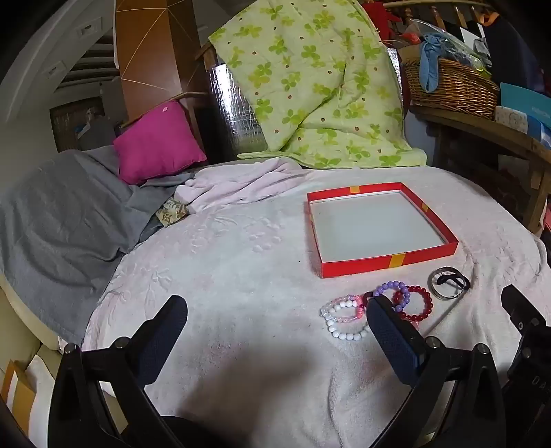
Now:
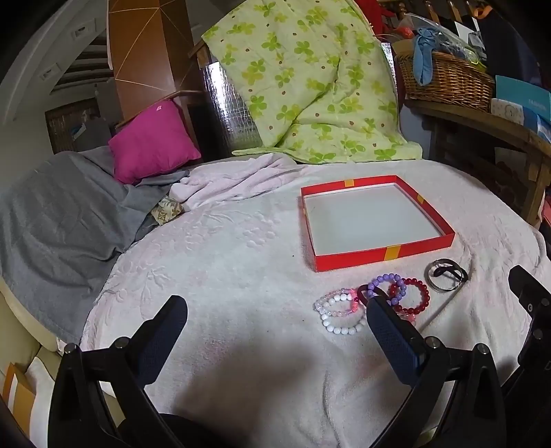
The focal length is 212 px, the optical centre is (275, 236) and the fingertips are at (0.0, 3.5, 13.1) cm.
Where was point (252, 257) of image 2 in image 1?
[257, 262]
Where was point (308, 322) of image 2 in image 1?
[314, 327]
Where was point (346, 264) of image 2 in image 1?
[351, 271]
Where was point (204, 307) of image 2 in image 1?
[209, 311]
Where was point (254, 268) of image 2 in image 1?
[259, 273]
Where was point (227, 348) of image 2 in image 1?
[233, 353]
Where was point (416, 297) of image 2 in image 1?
[420, 304]
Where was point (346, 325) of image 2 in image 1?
[351, 331]
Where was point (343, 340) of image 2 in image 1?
[348, 345]
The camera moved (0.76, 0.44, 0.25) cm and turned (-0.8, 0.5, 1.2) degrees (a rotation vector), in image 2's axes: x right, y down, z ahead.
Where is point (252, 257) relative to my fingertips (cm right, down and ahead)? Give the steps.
Match in image 1: (257, 262)
Lens distortion: small
Without the rotation = (257, 262) rotated by (0.8, -0.5, -1.2) degrees = (256, 259)
Parallax in x = 256 - 252 = 4 px, too small to triangulate
Estimated depth ≈ 38.2 cm
Right of the camera = (x - centre x) × depth / focal length = (252 - 275) × 38.2 / 212 = -4.1 cm
Down from the camera = (y - centre y) × depth / focal length = (257 - 236) × 38.2 / 212 = 3.8 cm
Offset = (right, down, depth) - fingertips = (-4.1, 3.8, 38.2) - (0.0, 3.5, 13.1) = (-4.1, 0.3, 25.1) cm
Would the fingertips close on that exact spot? no
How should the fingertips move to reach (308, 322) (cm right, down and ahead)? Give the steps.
Match in image 1: (314, 327)
Lens distortion: small
Without the rotation = (314, 327) rotated by (0.8, -0.5, -1.2) degrees = (314, 323)
Parallax in x = 314 - 308 = 6 px, too small to triangulate
Estimated depth ≈ 25.6 cm
Right of the camera ≈ 4.3 cm
Down from the camera ≈ 11.1 cm
Offset = (right, down, depth) - fingertips = (4.3, 11.1, 25.6) - (0.0, 3.5, 13.1) = (4.3, 7.6, 12.5) cm
Would the fingertips close on that exact spot? no
